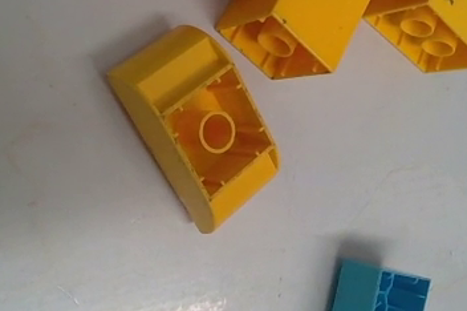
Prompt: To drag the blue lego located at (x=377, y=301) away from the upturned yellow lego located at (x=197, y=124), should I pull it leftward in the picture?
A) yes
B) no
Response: B

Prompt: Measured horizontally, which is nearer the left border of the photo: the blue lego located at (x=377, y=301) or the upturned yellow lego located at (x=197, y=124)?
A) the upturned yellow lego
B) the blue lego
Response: A

